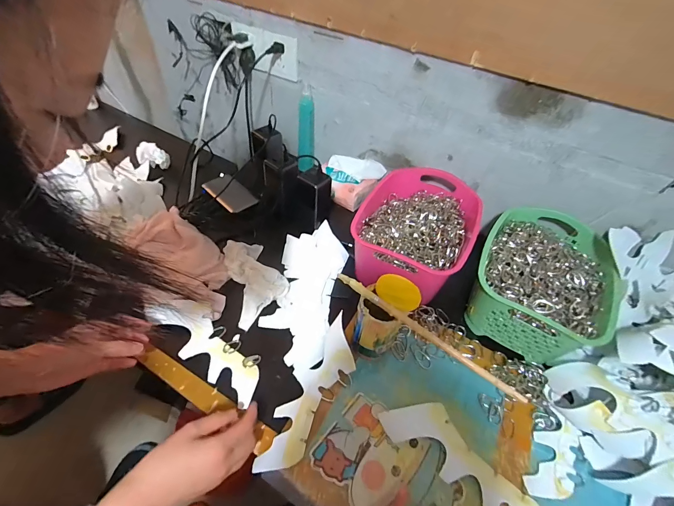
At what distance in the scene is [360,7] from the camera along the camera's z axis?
0.565 meters

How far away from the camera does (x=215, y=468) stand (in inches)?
13.23

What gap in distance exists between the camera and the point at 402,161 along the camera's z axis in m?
0.739

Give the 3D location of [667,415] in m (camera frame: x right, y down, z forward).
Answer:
(0.425, 0.209, 0.410)

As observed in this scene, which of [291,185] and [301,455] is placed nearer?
[301,455]

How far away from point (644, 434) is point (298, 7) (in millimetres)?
879

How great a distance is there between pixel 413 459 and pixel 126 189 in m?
0.681

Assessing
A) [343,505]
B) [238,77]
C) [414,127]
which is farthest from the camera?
[238,77]

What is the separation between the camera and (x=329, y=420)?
44.5 centimetres

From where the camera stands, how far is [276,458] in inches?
15.84

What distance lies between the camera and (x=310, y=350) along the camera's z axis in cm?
50.5

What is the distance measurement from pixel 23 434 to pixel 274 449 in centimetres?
111.7

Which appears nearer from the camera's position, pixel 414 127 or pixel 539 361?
pixel 539 361

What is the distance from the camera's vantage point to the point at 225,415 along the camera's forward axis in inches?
15.38

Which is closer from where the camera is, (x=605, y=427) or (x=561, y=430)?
(x=605, y=427)

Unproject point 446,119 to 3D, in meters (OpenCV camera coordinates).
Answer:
(0.213, -0.257, 0.616)

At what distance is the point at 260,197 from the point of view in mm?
688

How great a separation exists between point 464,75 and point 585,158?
0.832ft

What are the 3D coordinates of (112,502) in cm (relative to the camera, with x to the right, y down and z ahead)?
(-20.8, 23.1, 29.4)

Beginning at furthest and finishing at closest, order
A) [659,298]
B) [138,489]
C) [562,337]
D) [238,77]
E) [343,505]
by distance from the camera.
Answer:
[238,77]
[659,298]
[562,337]
[343,505]
[138,489]

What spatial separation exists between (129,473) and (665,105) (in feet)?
2.613

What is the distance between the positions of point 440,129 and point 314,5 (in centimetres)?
33.5

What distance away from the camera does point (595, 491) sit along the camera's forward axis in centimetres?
41.3
